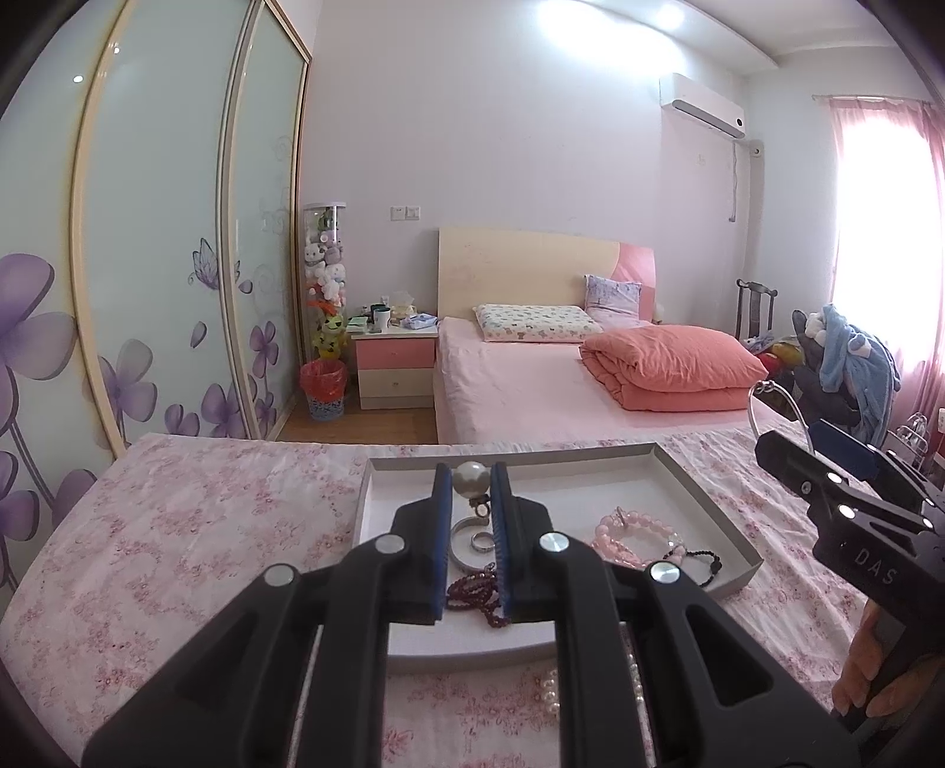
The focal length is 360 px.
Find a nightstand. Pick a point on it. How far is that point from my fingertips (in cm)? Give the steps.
Where the fingertips would meet: pixel (470, 480), depth: about 13.1 cm
Nightstand: pixel (395, 361), depth: about 193.8 cm
Forward = object depth - fingertip depth = 193.8 - 13.1 = 180.7 cm
Right of the fingertips: about -41.1 cm
Down from the fingertips: about -16.8 cm
Distance = sqrt(forward^2 + right^2 + down^2) = sqrt(180.7^2 + (-41.1)^2 + (-16.8)^2) = 186.1 cm
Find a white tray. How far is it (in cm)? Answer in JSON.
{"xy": [579, 486], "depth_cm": 36.4}
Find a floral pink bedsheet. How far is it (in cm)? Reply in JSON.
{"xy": [185, 521], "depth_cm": 26.1}
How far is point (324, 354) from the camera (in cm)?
200.9
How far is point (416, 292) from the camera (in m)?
2.163
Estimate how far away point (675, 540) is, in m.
0.266
